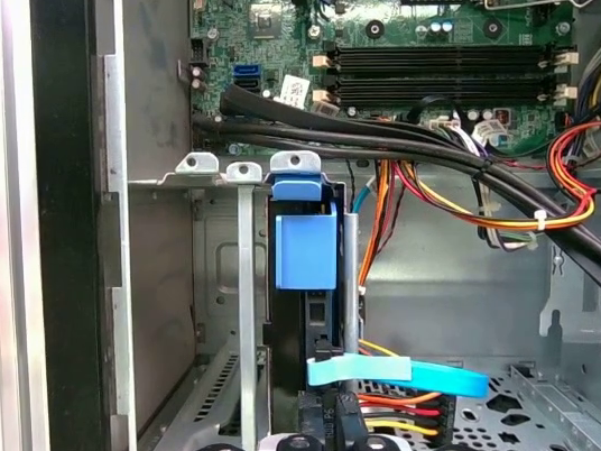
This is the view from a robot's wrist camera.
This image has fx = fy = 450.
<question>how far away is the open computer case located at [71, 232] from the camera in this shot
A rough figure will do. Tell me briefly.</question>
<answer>It's 6 inches away.</answer>
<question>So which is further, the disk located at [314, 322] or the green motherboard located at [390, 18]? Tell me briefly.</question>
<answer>The green motherboard.</answer>
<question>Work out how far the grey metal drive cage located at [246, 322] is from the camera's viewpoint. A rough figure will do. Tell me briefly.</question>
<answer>I'd estimate 6 inches.</answer>
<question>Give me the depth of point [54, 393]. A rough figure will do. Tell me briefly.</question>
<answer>Looks like 6 inches.</answer>
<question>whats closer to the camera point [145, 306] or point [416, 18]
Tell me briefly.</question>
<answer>Point [145, 306] is nearer the lens.</answer>
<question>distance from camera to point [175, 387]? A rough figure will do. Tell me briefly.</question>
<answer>Around 10 inches.</answer>
